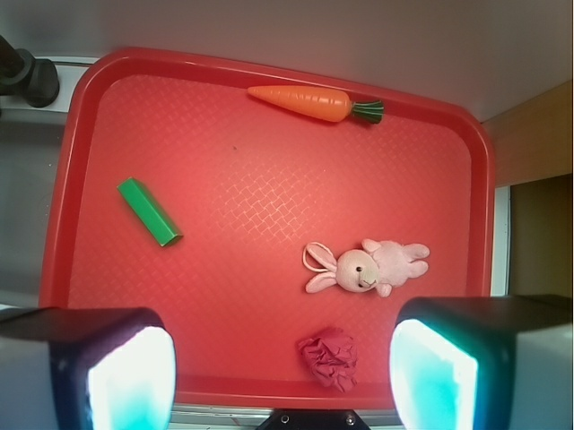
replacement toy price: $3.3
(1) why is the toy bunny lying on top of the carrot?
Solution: it isn't, they're apart
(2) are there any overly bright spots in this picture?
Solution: yeah, the two glowing areas near the bottom corners are washed out.
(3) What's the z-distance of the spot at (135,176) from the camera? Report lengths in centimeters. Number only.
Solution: 26.3
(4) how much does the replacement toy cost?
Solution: $3.3
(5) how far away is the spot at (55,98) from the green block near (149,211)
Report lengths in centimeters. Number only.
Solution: 14.9
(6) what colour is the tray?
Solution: the tray is red.
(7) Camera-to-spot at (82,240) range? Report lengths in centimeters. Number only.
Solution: 25.5
